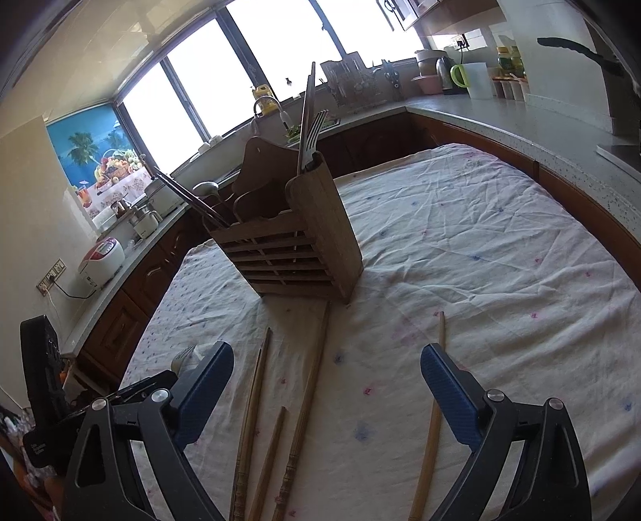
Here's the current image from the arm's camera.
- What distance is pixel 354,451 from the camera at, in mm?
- Approx. 143 millimetres.
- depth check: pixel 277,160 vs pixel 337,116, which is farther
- Pixel 337,116.
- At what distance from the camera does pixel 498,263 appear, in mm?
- Approx. 203 millimetres.
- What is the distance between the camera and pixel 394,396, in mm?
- Approx. 165 millimetres.
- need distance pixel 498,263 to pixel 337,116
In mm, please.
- Approx. 1522 millimetres.
